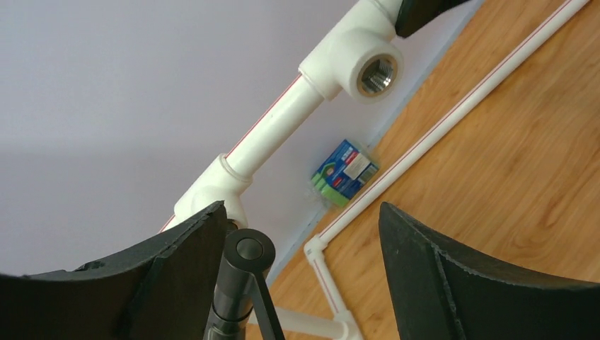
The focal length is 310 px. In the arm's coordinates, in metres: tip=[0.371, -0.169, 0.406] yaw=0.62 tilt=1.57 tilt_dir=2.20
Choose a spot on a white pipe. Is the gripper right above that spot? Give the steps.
White pipe: pixel (301, 99)
Spot straight below the gripper: (521, 333)
Offset right in the image ≈ -0.005 m
Offset up in the image ≈ 0.091 m
Image right, in the arm's axes = (cos(yaw), sin(yaw)) = (cos(0.62), sin(0.62)) = (0.814, 0.581)
Image up, in the arm's axes = (-sin(yaw), cos(yaw)) = (-0.581, 0.814)
Move = offset right × image right + offset up × image up = -0.005 × (0.814, 0.581) + 0.091 × (-0.581, 0.814) = (-0.057, 0.071) m
New position = tip + move = (0.371, -0.169) + (-0.057, 0.071) = (0.314, -0.098) m
Distance to move = √((-0.057)² + 0.071²) = 0.091 m
Lined up (within 0.02 m)? 0.091 ≥ 0.02, so no
